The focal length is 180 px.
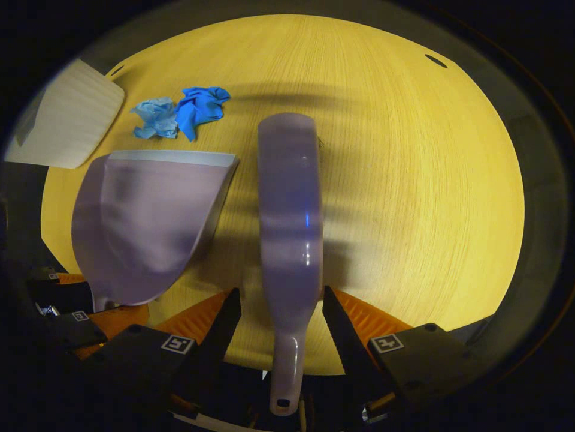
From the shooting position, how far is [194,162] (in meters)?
0.158

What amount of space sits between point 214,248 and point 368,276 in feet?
0.477

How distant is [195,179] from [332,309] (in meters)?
0.176

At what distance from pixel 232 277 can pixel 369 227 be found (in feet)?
0.444

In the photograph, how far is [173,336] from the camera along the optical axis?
55mm

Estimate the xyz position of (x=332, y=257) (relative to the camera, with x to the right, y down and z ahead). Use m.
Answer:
(0.038, 0.039, 0.148)

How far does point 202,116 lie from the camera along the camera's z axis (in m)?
0.141

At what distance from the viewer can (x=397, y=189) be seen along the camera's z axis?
0.461ft

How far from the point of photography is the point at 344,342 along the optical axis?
0.239 feet

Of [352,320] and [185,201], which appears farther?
[185,201]

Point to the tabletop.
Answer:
(420, 180)

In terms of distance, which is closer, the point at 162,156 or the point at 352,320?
the point at 352,320

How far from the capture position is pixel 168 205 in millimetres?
159

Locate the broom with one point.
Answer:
(289,240)

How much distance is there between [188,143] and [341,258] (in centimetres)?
20.1

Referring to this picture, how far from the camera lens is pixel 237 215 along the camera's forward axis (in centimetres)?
15.4

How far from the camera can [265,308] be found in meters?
0.154

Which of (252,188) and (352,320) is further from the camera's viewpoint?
(252,188)

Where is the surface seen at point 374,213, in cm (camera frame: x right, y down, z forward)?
(7.5, -0.3, 14.4)
